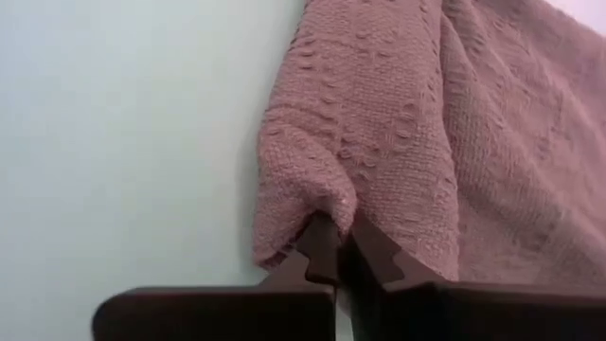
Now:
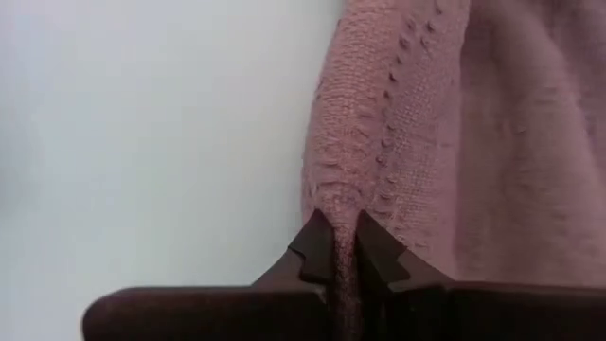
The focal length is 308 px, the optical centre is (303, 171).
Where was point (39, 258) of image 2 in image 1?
out of view
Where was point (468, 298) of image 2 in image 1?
on the gripper
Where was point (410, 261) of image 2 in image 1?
on the gripper
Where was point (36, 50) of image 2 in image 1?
out of view
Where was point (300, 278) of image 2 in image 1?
on the gripper
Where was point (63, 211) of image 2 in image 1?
out of view
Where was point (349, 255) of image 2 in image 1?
on the gripper
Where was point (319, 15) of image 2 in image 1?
out of view
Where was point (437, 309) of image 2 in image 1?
on the gripper
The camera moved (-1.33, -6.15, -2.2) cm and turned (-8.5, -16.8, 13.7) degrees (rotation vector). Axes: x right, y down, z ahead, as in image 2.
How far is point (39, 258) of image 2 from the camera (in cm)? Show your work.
In image 1: out of view, so can't triangulate
Estimated depth ≈ 17.0 cm
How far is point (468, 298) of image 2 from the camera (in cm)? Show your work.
In image 1: it moves with the camera, so can't triangulate
Estimated depth ≈ 3.7 cm
